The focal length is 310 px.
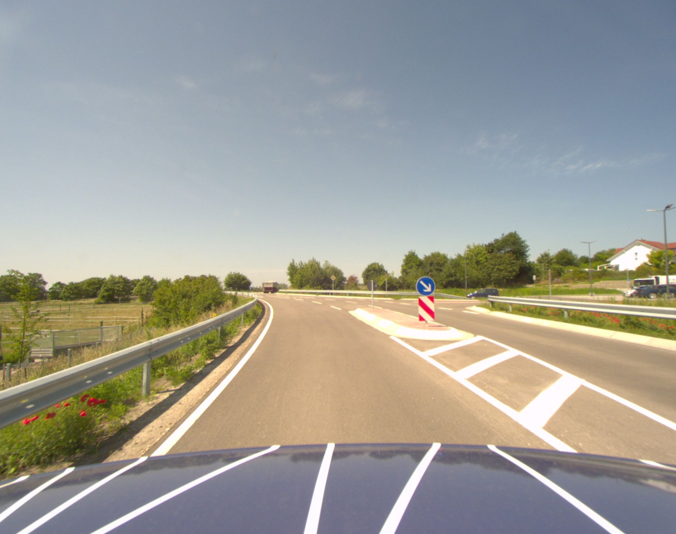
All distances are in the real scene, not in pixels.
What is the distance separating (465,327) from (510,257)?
222 ft

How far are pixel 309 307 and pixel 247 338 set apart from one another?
11643 mm

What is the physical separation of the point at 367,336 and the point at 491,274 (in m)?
70.9

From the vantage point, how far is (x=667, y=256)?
7254 centimetres

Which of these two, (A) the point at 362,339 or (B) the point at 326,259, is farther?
(B) the point at 326,259

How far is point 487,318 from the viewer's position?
590 inches

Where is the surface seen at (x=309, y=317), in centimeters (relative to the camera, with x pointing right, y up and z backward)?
(-143, -249, -1502)

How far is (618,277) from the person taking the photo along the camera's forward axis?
6990cm

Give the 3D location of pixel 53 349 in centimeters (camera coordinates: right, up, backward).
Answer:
(-1788, -518, -1884)

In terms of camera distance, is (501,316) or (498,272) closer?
(501,316)

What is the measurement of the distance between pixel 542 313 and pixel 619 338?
5400 mm

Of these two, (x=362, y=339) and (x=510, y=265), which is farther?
(x=510, y=265)

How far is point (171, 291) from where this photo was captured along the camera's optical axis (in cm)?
2714

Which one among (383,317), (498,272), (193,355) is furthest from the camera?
(498,272)

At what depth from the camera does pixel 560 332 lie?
10683mm

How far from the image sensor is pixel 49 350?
18659 mm

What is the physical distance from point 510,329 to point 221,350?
9.80 metres

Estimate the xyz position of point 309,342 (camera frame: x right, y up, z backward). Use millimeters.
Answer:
(-816, -2155, -8684)

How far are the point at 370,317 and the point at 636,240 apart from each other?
10219 cm

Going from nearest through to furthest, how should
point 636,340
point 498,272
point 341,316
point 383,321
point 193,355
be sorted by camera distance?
point 193,355 → point 636,340 → point 383,321 → point 341,316 → point 498,272

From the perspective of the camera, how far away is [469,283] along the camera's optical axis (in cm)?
7267

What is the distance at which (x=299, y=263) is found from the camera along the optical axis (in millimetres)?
76948

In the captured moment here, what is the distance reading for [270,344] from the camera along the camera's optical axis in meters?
8.68
